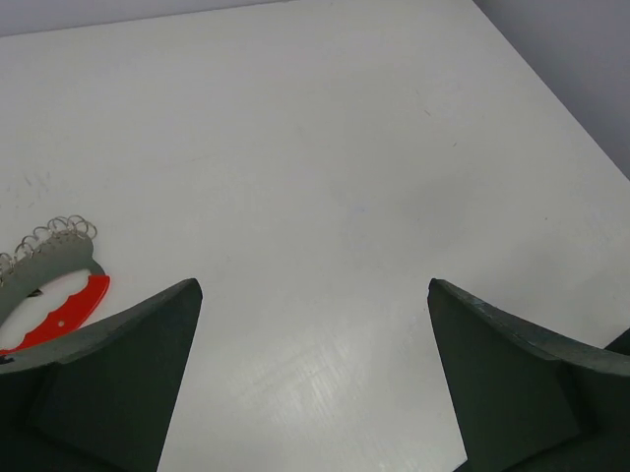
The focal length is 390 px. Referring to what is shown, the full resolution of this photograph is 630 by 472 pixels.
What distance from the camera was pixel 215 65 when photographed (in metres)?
0.539

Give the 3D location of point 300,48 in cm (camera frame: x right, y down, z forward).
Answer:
(-2.6, -30.0, 59.5)

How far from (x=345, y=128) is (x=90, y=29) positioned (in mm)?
366

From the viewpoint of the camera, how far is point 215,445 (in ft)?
1.151

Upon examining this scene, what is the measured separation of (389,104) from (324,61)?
12.1cm

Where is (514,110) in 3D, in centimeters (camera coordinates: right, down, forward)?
(33.9, -22.6, 65.9)

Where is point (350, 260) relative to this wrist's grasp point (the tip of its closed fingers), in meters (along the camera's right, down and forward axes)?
(0.042, 0.004, 0.314)

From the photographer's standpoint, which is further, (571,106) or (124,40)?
(571,106)

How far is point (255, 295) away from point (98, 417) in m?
0.338

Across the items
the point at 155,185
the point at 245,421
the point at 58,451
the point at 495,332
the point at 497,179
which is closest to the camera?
the point at 58,451

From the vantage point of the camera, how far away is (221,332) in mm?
393

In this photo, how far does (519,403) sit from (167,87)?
21.25 inches

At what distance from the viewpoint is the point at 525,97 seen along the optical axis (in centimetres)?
68.1

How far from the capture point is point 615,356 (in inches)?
2.96

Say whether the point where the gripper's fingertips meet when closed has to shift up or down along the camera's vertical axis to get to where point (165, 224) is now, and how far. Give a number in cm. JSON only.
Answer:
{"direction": "up", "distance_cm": 3.6}

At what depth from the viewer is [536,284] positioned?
1.686 ft

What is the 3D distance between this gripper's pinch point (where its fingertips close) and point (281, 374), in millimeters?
270

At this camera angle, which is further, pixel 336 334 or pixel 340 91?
pixel 340 91

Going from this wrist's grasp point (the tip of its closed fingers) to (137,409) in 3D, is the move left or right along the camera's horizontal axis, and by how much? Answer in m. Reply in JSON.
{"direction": "left", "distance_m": 0.044}

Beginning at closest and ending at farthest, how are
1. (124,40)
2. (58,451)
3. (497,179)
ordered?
(58,451) → (124,40) → (497,179)

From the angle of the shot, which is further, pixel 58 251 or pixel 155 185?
pixel 155 185

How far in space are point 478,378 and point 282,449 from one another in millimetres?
315

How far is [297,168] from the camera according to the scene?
1.640ft

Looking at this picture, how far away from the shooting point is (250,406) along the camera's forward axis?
0.371 meters

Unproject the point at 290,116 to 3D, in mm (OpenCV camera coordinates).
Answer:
(-36, -173, 533)

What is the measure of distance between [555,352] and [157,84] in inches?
21.52

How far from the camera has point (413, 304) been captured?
18.06 inches
